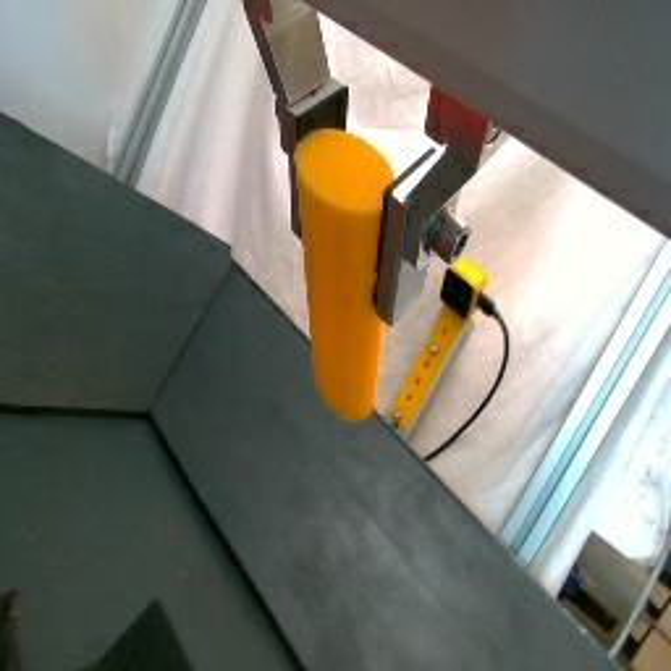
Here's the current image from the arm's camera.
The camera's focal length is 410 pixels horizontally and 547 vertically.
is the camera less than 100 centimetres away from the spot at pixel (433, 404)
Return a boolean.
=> true
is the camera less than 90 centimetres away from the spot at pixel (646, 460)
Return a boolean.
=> true
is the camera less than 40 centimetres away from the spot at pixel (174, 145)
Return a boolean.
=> false
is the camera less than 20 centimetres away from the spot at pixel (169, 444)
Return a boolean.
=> false
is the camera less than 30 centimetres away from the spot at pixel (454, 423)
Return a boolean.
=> false
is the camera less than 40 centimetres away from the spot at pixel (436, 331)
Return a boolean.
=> false
